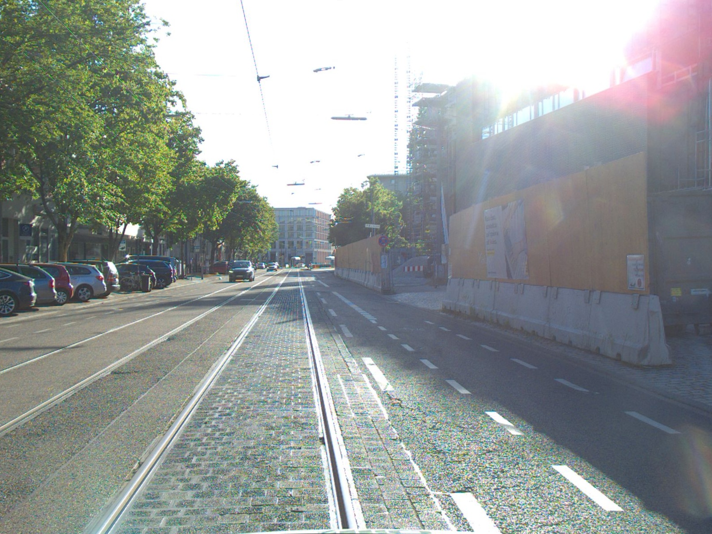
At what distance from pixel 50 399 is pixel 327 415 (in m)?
3.23

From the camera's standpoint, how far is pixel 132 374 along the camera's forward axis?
9.61 metres

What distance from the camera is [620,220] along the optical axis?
11.6 metres

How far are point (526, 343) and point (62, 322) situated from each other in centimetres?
1203

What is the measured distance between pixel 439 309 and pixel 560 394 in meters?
15.7

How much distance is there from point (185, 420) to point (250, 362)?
3978 millimetres

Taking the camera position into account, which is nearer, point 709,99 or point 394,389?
point 394,389

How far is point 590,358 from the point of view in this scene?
36.8 ft

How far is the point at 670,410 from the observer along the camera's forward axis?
7421 millimetres

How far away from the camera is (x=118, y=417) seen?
23.3 feet

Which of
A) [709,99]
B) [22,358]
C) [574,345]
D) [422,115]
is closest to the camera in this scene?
[22,358]

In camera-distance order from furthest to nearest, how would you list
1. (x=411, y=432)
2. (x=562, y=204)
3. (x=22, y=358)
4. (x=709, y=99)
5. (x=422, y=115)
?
(x=422, y=115)
(x=709, y=99)
(x=562, y=204)
(x=22, y=358)
(x=411, y=432)

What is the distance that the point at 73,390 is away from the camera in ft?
28.3

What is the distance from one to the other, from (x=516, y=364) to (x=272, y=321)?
8.81 m

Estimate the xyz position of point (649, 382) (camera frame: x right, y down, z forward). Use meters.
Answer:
(3.72, 1.40, 9.25)

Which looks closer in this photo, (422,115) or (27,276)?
(27,276)

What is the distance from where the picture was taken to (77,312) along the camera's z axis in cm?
2264

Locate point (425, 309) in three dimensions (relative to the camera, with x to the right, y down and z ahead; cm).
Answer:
(229, 132, 2384)

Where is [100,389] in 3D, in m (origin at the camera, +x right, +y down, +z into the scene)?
(-3.05, 1.39, 8.51)

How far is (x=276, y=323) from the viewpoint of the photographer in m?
17.4

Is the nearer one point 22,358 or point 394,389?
point 394,389

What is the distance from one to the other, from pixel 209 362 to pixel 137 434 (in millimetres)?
4357

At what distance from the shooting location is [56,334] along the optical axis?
49.3 feet
